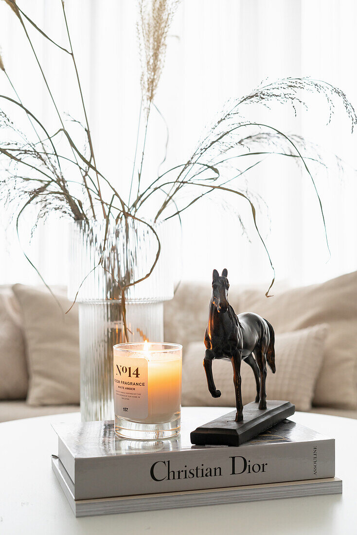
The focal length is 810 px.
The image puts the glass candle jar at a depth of 105 cm.
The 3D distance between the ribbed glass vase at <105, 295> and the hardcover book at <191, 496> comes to 43 cm.
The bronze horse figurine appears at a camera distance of 105 cm.
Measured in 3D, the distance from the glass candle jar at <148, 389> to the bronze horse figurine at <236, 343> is 13 cm.
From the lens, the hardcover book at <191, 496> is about 99 cm away.
